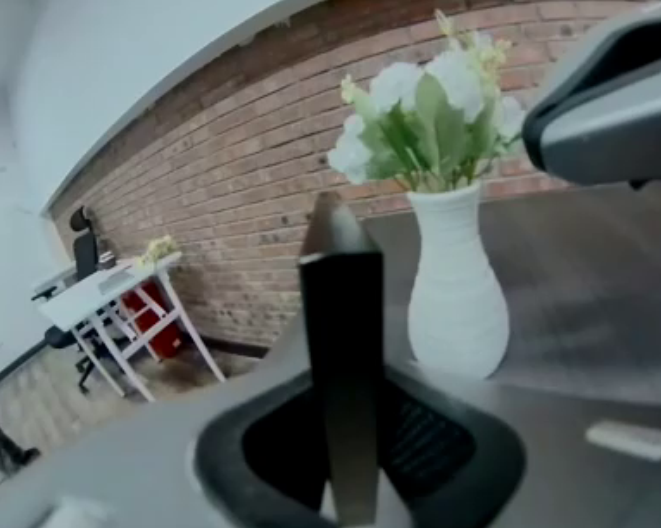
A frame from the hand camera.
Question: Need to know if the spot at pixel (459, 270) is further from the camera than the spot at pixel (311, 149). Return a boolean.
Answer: false

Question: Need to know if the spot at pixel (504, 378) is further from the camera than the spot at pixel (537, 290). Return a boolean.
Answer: false

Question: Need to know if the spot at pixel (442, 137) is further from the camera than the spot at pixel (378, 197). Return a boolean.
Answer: false

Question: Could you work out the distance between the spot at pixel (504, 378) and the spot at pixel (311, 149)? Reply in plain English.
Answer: The spot at pixel (504, 378) and the spot at pixel (311, 149) are 78.8 cm apart.

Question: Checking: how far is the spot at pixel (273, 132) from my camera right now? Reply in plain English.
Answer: The z-distance from the camera to the spot at pixel (273, 132) is 80.9 cm.

